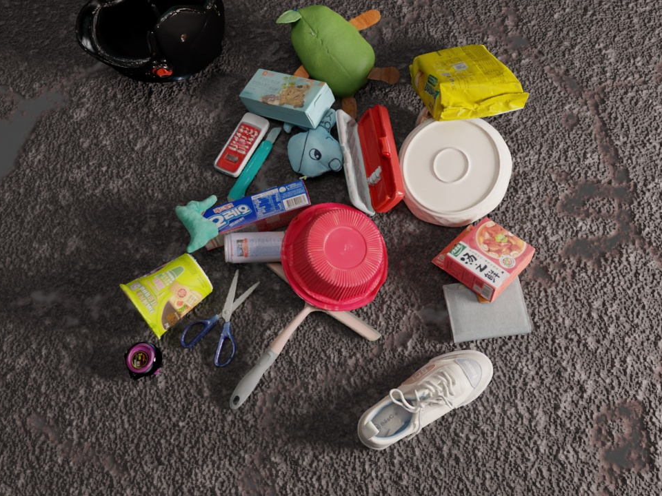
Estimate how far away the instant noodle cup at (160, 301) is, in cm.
106.5
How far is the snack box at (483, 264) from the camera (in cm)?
106.5
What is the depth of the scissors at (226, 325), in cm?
107.9
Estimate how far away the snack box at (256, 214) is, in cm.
113.1
